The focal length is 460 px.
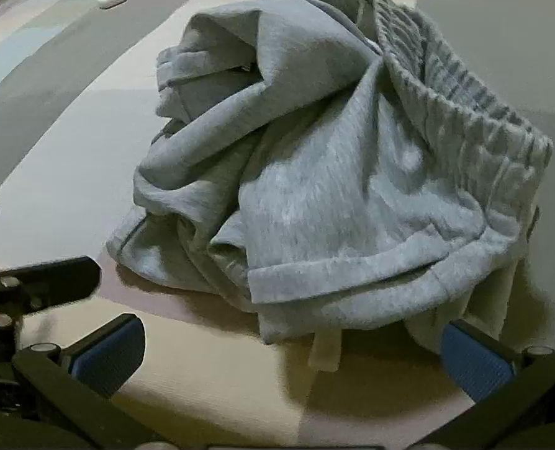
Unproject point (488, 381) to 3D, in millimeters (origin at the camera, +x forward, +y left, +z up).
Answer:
(98, -50, -38)

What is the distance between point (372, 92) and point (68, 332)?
23.2 cm

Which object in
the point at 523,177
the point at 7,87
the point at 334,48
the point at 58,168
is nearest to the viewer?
the point at 523,177

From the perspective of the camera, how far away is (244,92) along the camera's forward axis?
0.664 ft

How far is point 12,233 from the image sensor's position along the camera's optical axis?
346 millimetres

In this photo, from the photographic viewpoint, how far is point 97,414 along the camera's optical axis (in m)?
0.067

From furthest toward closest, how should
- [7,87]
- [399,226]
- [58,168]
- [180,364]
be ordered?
[7,87] > [58,168] > [180,364] > [399,226]

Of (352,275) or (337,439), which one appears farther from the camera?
(337,439)

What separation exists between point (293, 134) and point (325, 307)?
9.0cm

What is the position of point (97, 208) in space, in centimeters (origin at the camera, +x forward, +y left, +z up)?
(34.6, 14.2, 1.2)

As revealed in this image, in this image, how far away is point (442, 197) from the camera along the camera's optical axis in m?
0.201

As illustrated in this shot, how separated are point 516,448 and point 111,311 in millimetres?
266

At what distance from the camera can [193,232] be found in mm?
261

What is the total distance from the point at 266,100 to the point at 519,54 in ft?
1.158

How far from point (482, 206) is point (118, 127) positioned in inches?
13.75

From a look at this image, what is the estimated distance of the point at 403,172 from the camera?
0.207 meters

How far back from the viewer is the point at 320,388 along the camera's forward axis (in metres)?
0.225

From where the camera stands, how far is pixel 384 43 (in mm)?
211

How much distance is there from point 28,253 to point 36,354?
0.282 metres

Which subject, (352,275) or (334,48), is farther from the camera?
(334,48)

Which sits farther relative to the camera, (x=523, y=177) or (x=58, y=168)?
(x=58, y=168)

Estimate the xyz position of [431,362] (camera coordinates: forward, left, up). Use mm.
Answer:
(222, -78, -71)

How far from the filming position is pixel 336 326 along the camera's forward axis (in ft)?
0.594
